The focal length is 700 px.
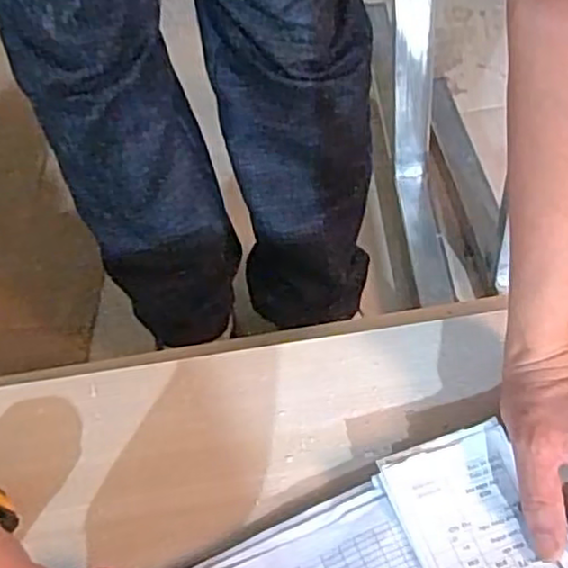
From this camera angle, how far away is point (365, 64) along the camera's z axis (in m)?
0.688

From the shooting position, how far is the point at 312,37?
631mm

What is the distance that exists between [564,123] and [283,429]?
0.261m

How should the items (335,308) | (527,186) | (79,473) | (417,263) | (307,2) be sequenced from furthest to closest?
(417,263)
(335,308)
(307,2)
(79,473)
(527,186)

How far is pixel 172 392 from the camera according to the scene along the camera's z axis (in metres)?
0.501

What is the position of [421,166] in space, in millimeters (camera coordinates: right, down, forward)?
(200, -168, 1025)

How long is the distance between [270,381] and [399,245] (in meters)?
0.580

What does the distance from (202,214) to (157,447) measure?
0.365m

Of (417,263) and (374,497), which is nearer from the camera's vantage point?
(374,497)

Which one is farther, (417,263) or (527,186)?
(417,263)

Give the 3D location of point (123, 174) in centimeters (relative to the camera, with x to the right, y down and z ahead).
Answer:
(-14.8, -10.0, 72.1)

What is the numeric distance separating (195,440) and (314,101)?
0.360 m

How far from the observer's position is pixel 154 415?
0.490m

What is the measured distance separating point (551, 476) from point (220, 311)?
1.696 ft

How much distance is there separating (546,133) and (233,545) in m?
0.291

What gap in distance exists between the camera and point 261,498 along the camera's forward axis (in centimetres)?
44.0

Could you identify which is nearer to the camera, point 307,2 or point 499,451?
point 499,451

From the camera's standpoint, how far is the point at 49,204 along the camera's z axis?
1.171m

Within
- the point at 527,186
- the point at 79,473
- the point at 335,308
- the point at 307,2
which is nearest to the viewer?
the point at 527,186

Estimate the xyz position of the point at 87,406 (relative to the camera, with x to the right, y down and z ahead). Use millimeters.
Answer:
(-132, 86, 501)

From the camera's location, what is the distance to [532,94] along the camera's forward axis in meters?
0.341

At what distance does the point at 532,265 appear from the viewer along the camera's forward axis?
38.1 centimetres

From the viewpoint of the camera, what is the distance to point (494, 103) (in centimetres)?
119.0
